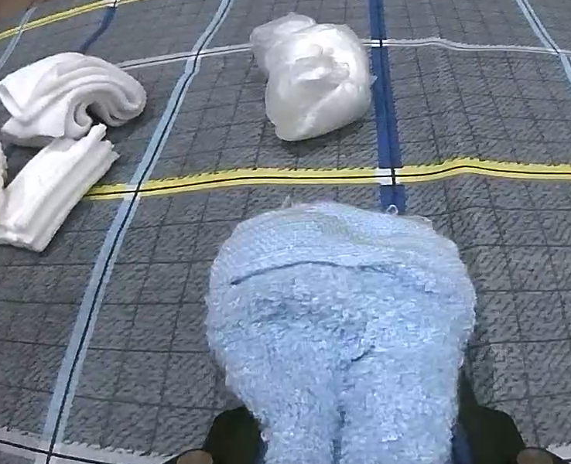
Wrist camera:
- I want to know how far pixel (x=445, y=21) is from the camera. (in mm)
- 257 mm
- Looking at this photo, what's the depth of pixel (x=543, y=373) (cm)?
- 11.3 cm
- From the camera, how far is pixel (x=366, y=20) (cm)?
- 26.6 cm
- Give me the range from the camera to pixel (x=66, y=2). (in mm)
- 365 mm
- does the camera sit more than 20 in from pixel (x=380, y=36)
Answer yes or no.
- no
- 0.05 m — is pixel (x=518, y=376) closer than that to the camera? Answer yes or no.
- no
